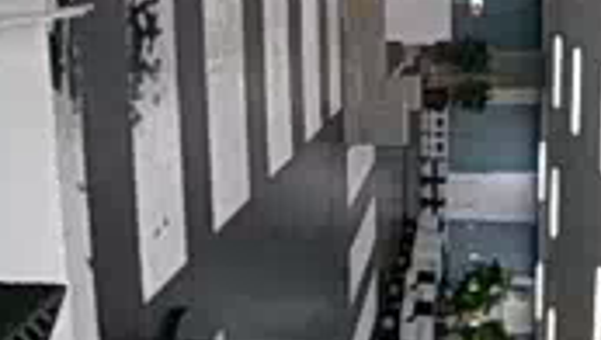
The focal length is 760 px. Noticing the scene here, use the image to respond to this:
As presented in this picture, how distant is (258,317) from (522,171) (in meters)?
10.35

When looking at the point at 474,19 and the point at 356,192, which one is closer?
the point at 356,192

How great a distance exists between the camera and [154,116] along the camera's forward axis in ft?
8.77

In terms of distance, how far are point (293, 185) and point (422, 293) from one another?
5762 mm

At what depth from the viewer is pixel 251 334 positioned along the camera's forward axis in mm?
4005

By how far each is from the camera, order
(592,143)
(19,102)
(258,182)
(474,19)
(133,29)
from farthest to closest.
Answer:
1. (474,19)
2. (592,143)
3. (258,182)
4. (133,29)
5. (19,102)

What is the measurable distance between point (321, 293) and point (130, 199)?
11.445ft

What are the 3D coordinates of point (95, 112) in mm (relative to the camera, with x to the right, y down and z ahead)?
(-608, -174, 2263)

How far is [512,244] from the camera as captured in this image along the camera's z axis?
13.70 metres

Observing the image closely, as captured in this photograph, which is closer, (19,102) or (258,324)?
(19,102)

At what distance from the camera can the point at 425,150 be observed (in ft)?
46.07

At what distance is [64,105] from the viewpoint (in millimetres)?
2088

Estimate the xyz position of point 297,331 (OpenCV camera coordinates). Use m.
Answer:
(-0.016, 1.047, 5.057)

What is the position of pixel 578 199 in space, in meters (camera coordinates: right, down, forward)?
(3.746, 0.393, 10.078)

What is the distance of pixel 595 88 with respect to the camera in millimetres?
8894

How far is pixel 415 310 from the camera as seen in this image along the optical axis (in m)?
9.95

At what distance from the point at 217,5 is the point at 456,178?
1113.8 centimetres

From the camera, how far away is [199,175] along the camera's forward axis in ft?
10.29

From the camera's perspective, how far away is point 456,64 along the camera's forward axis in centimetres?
1360.3

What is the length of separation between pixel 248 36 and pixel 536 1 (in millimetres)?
10468

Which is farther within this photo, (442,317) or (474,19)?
(474,19)

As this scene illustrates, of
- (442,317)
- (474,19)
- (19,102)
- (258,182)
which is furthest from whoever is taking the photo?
(474,19)

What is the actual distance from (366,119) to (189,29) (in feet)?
13.05
